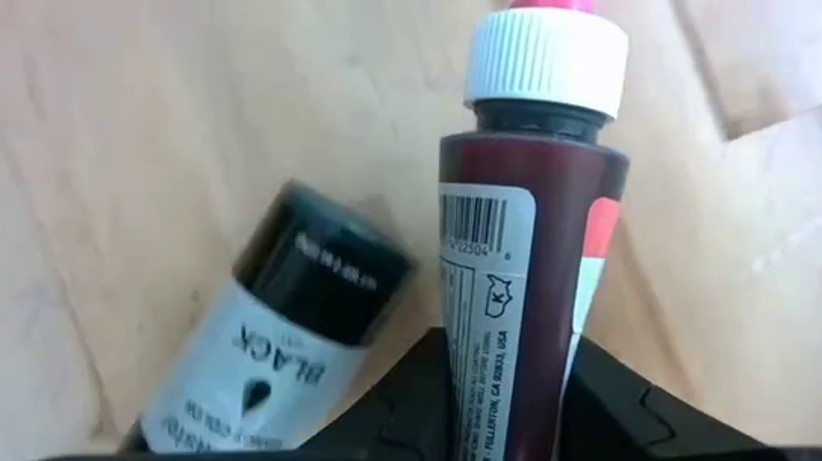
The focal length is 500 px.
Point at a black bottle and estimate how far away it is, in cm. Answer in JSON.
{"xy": [273, 355], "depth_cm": 10.0}
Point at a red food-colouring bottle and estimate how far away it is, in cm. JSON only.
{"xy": [516, 272], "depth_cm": 7.8}
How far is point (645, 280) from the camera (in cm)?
13.1
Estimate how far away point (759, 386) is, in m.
0.132
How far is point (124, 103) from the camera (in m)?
0.131
